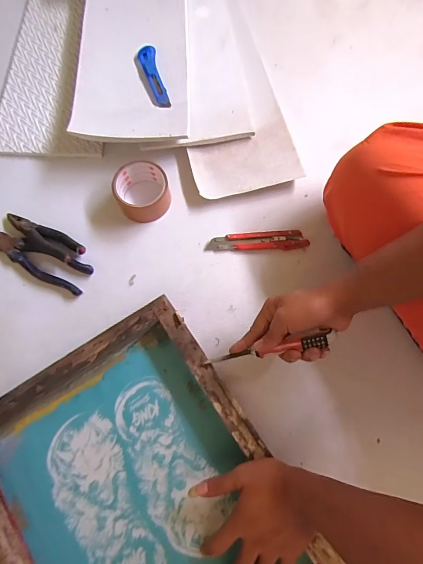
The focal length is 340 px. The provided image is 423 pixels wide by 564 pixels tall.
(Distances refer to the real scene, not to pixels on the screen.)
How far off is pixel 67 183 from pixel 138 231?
0.15m

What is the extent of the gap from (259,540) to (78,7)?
37.54 inches

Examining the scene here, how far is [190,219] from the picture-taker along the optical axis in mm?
566

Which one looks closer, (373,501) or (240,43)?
(373,501)

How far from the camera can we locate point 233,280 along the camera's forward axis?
21.64 inches

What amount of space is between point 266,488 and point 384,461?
0.19m

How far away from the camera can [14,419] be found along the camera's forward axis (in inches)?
18.66

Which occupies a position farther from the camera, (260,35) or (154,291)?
(260,35)

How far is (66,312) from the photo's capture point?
20.72 inches

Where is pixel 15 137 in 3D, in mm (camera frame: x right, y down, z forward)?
(-339, -250, 588)

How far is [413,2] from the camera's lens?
0.68m

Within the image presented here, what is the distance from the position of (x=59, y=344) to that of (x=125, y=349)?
0.324ft

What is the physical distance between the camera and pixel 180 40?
2.040 feet

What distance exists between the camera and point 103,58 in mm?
584

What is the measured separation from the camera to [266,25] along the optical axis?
671mm

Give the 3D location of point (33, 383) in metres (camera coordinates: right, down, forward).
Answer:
(-0.242, 0.138, 0.461)

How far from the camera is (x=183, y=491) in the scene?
1.534ft

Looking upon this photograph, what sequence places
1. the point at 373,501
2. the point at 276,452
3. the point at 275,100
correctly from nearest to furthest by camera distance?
the point at 373,501, the point at 276,452, the point at 275,100

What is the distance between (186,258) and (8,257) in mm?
278

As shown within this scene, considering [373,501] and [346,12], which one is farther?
[346,12]

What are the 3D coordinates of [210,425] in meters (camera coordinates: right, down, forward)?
(-0.001, 0.205, 0.488)

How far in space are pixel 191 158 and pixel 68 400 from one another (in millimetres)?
431

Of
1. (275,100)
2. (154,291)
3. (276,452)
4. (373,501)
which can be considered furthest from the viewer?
(275,100)
